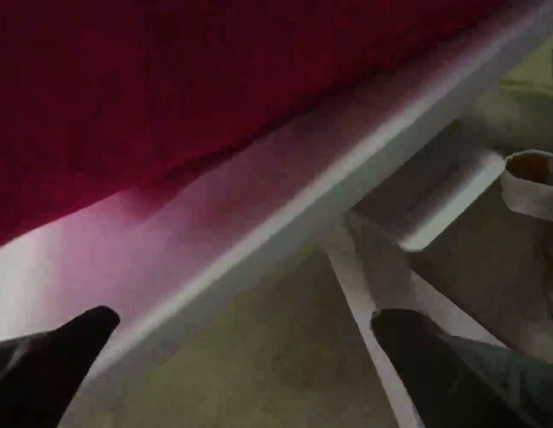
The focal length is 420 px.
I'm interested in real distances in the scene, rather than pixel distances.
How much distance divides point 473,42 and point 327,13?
0.302ft

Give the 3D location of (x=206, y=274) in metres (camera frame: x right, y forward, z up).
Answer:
(-0.024, 0.141, -0.021)

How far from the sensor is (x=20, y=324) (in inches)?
6.15

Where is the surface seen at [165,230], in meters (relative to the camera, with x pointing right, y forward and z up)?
(-0.045, 0.168, -0.007)

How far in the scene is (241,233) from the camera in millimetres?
148

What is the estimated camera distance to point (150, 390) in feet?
3.419

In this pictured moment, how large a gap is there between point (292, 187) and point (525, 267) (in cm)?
97.8

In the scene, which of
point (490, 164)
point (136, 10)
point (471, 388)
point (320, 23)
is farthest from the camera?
point (490, 164)

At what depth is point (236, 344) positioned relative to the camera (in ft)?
3.477

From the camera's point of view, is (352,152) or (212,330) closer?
(352,152)

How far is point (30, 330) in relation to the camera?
151 millimetres

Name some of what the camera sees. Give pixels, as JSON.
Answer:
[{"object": "cushion", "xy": [178, 47]}]

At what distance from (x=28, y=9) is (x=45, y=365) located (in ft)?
0.268

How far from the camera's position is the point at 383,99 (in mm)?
179

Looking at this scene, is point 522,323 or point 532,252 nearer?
point 522,323

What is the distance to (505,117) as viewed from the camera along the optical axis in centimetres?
117.6

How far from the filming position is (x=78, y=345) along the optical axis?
103mm

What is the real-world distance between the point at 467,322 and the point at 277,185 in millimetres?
859
